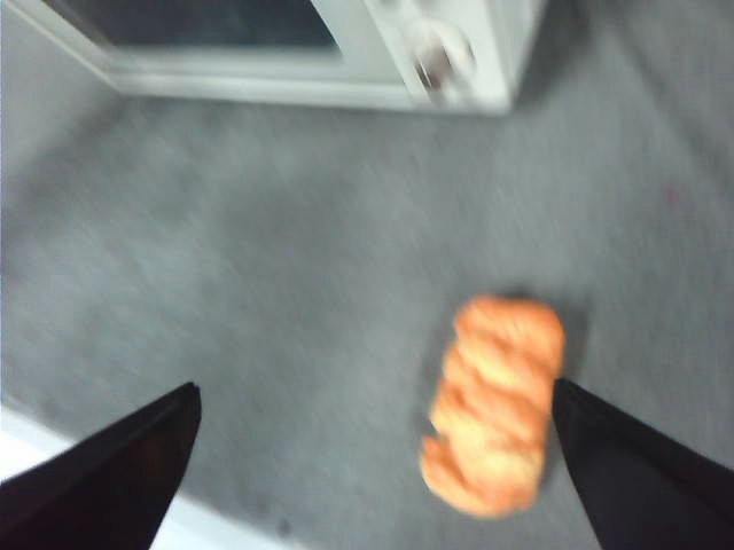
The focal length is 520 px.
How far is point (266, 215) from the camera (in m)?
0.384
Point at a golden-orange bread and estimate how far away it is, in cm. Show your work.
Location: (496, 405)
Edge pixels: (472, 515), (510, 299)
Size in pixels = √((510 - 472)² + (515 - 299)²) = 219 px
True size ≈ 11.0 cm
Distance from the camera = focal length · true size / size in pixels = 520 · 11.0 / 219 = 26.1 cm
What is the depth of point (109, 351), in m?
0.398
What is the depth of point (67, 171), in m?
0.484
